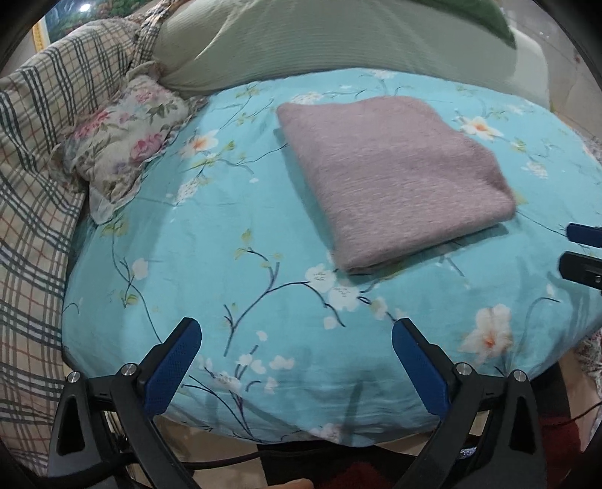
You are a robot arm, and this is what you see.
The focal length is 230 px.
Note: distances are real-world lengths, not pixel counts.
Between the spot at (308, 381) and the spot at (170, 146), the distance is 52 centimeters.
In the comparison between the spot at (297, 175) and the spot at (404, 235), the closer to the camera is the spot at (404, 235).
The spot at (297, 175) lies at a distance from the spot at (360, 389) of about 24 centimeters.
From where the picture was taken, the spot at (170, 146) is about 43 centimeters away.
